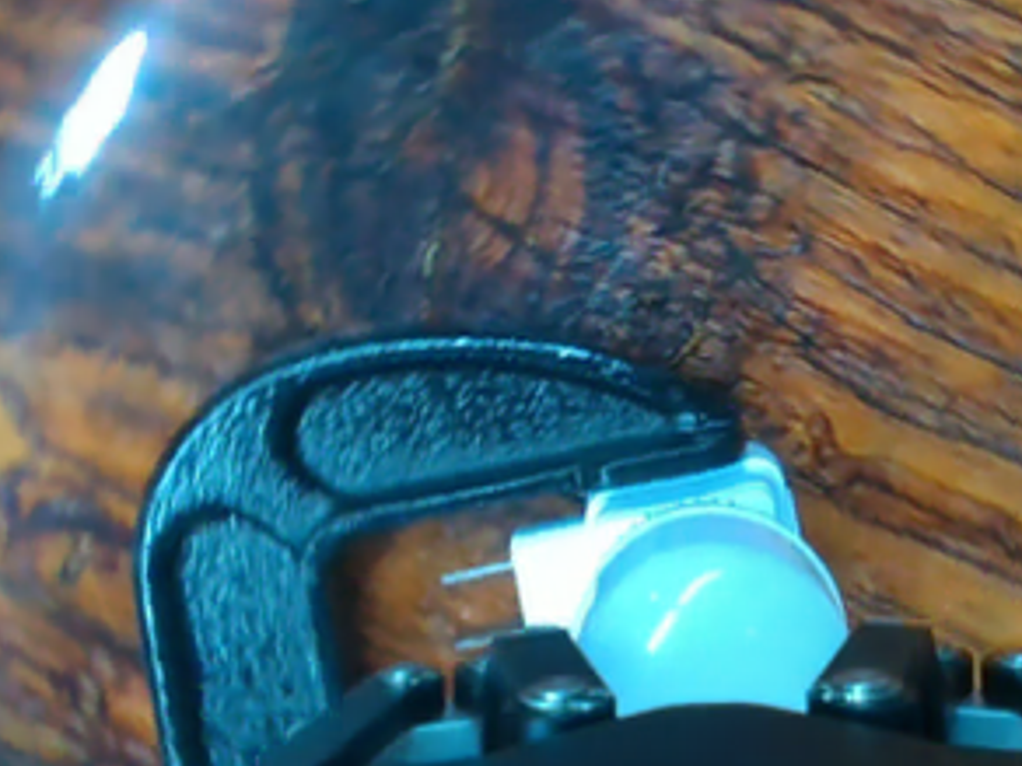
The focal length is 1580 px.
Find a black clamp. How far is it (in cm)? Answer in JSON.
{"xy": [281, 540], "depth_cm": 35.3}
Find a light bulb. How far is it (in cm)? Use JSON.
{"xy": [708, 599], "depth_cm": 27.2}
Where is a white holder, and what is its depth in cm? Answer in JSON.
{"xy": [659, 522], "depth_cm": 28.7}
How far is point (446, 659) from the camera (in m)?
0.367
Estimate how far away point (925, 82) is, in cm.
37.0
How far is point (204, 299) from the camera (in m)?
0.364
